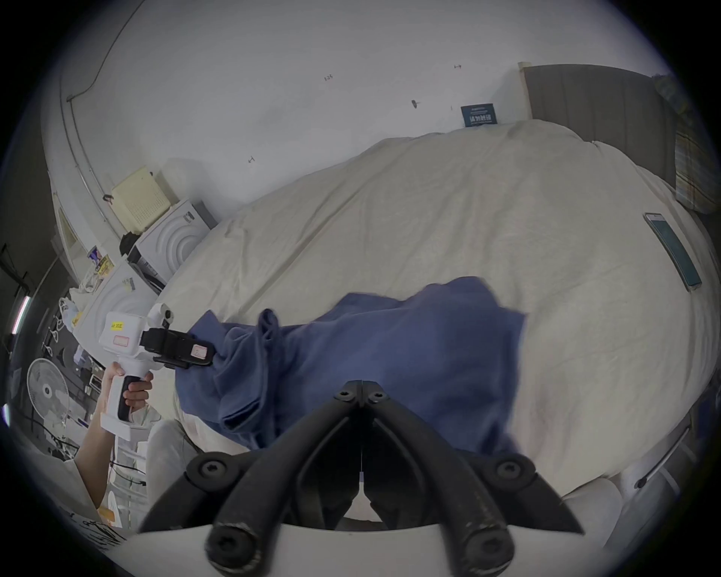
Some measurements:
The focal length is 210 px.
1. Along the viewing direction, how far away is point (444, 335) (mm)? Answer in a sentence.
From the lens, point (444, 335) is about 156 mm away.
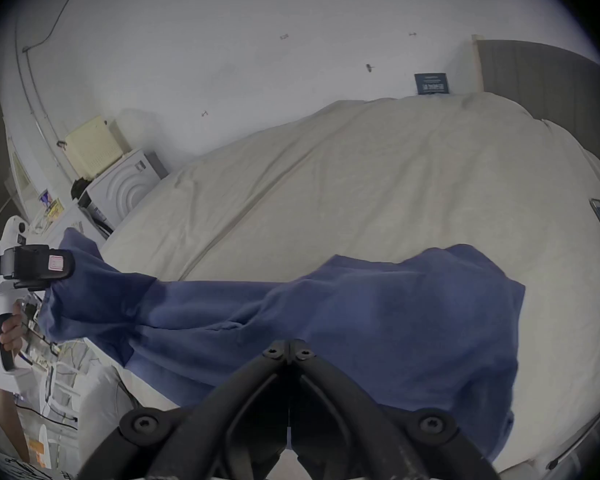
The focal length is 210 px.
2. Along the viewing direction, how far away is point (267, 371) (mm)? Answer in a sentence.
From the lens, point (267, 371) is about 71 mm away.
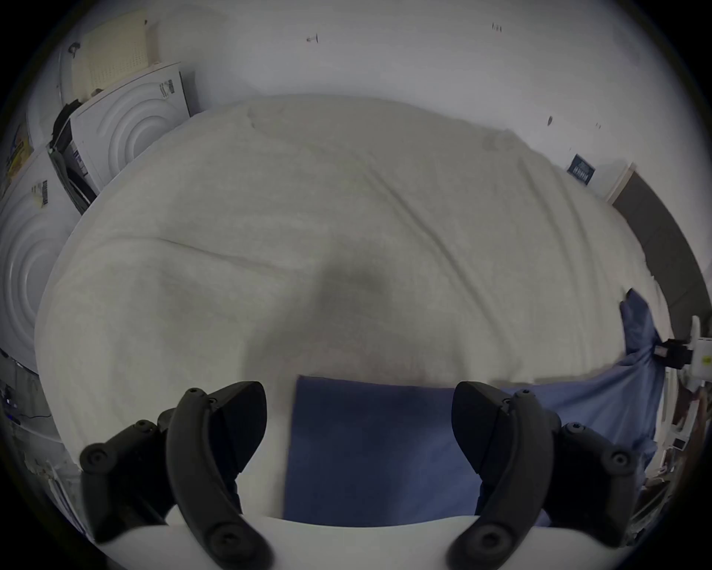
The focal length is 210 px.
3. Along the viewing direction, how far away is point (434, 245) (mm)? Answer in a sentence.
From the lens, point (434, 245) is about 182 mm away.
